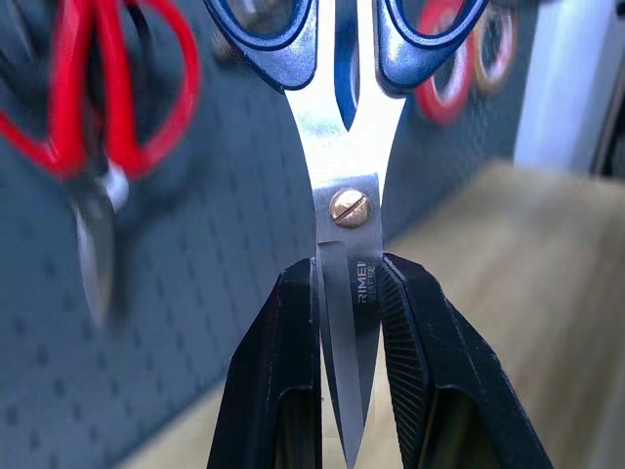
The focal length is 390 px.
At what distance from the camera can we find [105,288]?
22.8 cm

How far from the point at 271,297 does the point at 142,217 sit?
0.578ft

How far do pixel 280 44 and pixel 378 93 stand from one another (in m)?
0.03

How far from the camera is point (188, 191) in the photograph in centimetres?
24.7

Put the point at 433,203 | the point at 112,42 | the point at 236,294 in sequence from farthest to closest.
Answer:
the point at 433,203, the point at 236,294, the point at 112,42

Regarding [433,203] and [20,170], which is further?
[433,203]

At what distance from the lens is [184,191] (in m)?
0.24

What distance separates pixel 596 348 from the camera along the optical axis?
29.1 cm

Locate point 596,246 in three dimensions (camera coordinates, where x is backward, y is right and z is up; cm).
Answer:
(-39.8, 29.7, -1.0)

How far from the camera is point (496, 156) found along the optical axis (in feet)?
2.00

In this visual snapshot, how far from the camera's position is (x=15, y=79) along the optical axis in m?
0.16

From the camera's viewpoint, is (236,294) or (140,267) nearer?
(140,267)

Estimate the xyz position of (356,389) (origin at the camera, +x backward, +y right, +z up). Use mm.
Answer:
(-105, 12, -42)

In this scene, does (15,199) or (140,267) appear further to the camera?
(140,267)

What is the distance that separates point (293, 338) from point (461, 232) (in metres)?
0.41

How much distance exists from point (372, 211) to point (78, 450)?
0.28 m

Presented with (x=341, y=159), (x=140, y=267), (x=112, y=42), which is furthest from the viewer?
(x=140, y=267)

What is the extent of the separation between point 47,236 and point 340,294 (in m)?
0.18

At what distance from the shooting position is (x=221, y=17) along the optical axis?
0.281 feet

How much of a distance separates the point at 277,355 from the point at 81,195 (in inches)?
6.57

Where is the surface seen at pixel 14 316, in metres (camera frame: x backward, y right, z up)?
(-0.201, -0.159, -0.042)

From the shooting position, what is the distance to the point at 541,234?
1.395 ft

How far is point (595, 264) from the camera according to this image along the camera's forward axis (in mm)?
373
